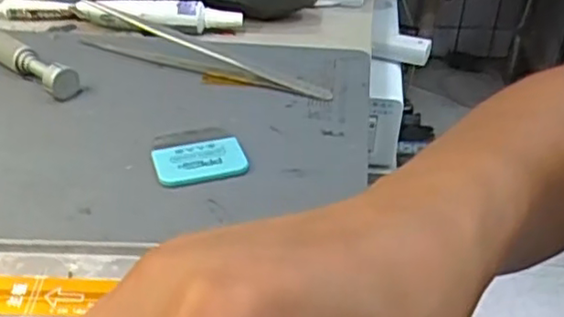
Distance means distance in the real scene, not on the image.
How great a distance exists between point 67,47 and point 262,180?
0.578 ft

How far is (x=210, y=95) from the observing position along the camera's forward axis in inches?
13.65

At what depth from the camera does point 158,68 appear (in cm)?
37.2

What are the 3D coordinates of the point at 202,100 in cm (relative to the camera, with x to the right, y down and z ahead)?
(-4.1, -3.0, 34.1)

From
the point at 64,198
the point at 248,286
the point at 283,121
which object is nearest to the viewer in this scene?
the point at 248,286

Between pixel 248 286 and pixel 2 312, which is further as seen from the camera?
pixel 2 312

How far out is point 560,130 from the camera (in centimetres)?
26.6

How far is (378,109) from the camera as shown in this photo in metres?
0.860

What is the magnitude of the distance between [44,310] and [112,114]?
0.444 feet

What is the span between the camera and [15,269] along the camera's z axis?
235 millimetres

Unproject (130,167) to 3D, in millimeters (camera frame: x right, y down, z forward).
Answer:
(-68, 4, 292)

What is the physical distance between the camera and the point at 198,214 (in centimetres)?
27.0

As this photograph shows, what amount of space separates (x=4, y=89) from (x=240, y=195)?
160 millimetres

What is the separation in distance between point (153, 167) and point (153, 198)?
0.020 m

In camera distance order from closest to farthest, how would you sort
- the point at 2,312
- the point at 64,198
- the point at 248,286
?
1. the point at 248,286
2. the point at 2,312
3. the point at 64,198

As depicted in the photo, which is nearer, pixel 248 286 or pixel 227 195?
pixel 248 286

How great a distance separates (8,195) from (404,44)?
70.5 centimetres

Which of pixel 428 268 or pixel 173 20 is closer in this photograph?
pixel 428 268

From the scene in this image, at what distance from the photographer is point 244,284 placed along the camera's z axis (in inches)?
5.13

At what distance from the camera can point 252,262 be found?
138 mm

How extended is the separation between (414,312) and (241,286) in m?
0.043

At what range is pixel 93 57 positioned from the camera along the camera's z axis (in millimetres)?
382

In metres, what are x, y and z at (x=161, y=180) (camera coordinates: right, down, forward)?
(-0.053, 0.010, 0.283)
